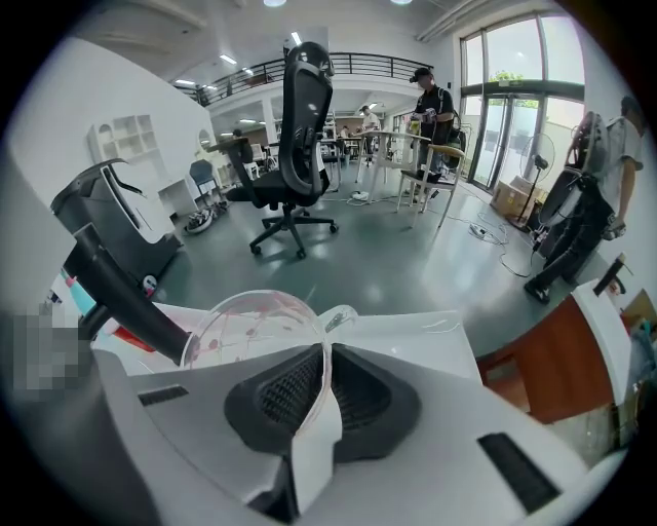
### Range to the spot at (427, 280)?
about 0.83 meters

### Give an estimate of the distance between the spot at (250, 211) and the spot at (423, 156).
about 2.06 meters

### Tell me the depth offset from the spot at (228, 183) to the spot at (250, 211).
about -1.33 meters

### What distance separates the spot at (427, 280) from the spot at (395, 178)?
about 2.57 meters

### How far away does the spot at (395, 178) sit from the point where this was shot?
about 2.57 meters

